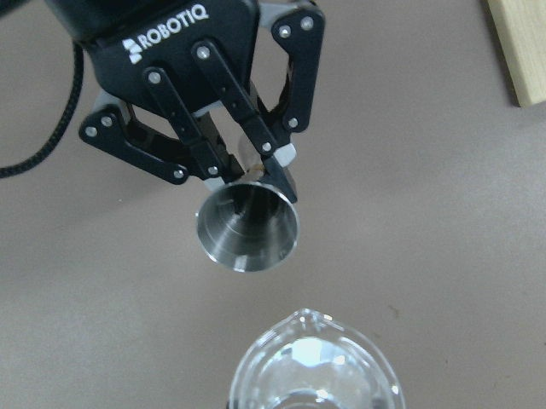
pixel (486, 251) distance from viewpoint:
379 millimeters
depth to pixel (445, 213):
378 millimeters
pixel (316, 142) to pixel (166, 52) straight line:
220 millimeters
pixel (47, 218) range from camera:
401 millimeters
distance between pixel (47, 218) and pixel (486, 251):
436 millimeters
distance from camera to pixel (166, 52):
181 millimeters
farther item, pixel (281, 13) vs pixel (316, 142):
Pixel (316, 142)
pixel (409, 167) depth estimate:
377 millimeters
